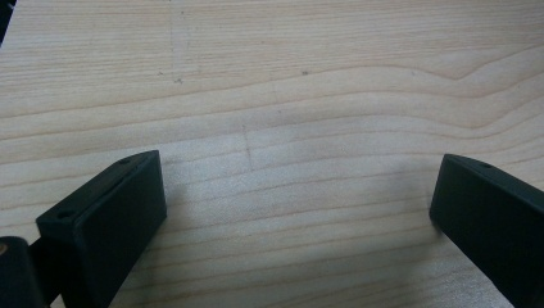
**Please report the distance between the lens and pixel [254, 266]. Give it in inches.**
3.6 in.

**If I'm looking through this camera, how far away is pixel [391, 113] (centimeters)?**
11.6 cm.

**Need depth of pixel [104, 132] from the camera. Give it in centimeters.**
11.2 cm.

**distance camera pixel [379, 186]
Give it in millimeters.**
102 mm.

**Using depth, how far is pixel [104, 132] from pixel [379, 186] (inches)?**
4.3 in.

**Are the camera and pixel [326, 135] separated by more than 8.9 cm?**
Yes.

